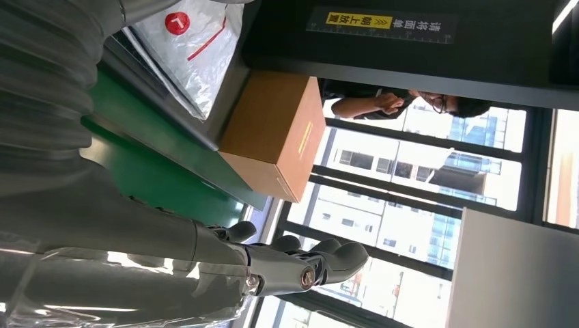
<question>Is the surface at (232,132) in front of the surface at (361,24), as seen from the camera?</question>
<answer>no</answer>
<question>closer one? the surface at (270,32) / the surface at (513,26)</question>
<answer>the surface at (513,26)</answer>
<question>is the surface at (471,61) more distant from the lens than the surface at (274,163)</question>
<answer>no</answer>
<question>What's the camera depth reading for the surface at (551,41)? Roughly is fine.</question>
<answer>374 mm</answer>
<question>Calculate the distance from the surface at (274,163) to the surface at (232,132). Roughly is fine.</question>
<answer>95 mm</answer>
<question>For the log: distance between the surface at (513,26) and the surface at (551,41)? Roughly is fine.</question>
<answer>47 mm</answer>
